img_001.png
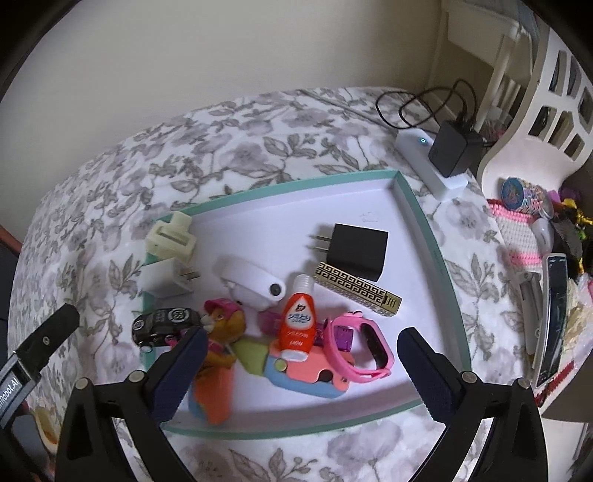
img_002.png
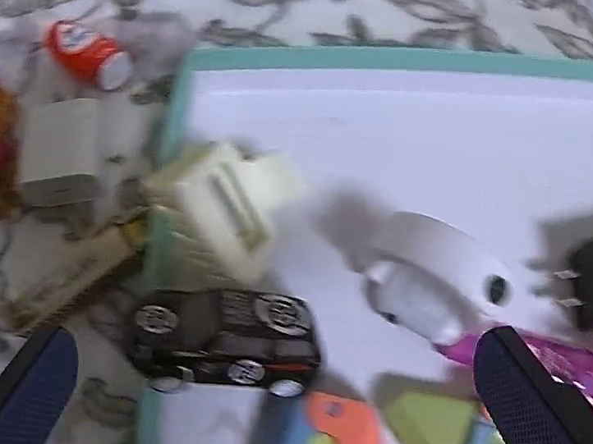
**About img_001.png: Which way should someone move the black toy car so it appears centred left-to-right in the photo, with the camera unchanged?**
Right.

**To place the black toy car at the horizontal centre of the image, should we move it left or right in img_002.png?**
Right.

